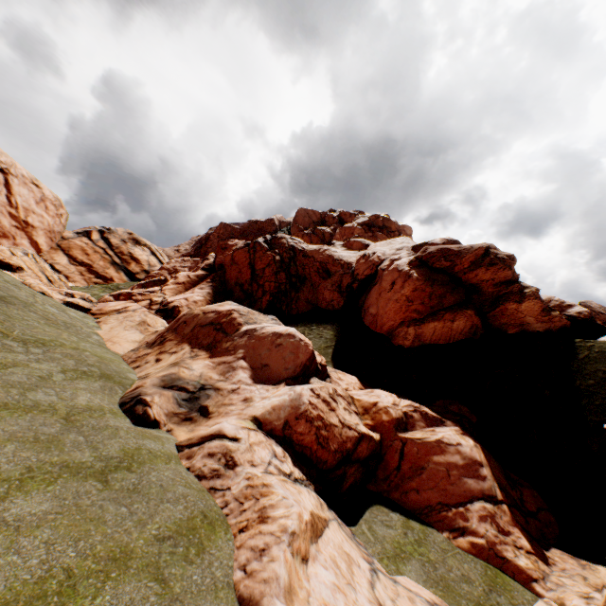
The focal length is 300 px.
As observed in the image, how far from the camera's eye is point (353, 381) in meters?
22.4

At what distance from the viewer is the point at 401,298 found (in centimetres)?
2722

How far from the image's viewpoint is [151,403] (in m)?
12.0

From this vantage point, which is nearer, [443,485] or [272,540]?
[272,540]

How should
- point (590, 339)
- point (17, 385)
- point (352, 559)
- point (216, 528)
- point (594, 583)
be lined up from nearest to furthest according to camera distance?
point (216, 528) < point (352, 559) < point (17, 385) < point (594, 583) < point (590, 339)

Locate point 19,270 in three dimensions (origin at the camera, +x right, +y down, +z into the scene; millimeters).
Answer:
(-28122, -3239, 30047)

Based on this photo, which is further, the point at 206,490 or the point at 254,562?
the point at 206,490

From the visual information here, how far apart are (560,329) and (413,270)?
460 inches

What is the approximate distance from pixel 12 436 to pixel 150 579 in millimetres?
5497

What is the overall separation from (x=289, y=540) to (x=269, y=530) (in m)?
0.58

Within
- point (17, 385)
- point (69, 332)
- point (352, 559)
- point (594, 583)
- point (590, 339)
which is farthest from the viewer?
point (590, 339)

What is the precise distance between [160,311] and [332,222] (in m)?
52.6

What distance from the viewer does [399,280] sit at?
2838 cm

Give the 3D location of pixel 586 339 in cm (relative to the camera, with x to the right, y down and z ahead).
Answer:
(2144, 276, 2291)

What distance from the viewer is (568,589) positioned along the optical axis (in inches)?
437

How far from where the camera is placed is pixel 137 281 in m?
52.1

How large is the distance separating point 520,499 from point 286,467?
41.3 ft

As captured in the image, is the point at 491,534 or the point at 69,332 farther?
the point at 69,332

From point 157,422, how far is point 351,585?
8.55 m

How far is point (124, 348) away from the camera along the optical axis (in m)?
21.1

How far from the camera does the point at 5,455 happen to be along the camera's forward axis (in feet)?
24.7

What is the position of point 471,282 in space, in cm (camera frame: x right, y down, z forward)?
(1469, -178, 2648)

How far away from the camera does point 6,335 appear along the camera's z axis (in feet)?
43.5
